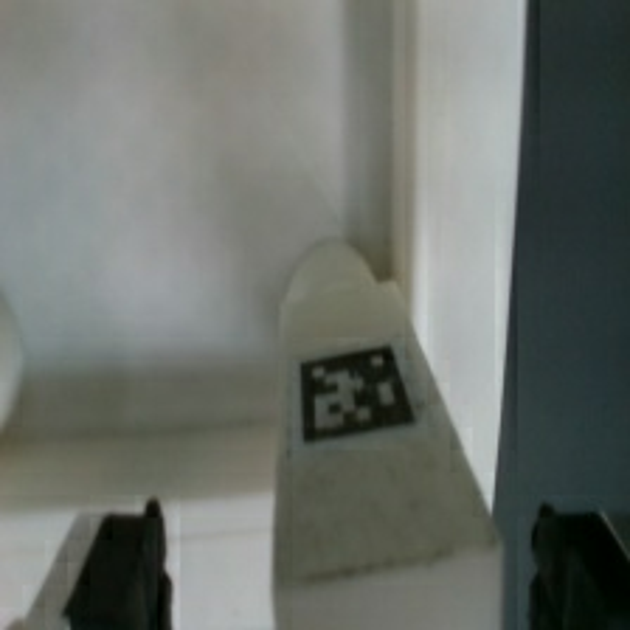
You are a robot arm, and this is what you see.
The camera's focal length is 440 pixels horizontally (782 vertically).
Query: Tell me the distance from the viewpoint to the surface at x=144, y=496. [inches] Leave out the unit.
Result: 5.2
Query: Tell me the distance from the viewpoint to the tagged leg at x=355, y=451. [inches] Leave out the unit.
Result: 3.0
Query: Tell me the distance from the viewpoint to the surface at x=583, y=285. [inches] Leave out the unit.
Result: 6.1
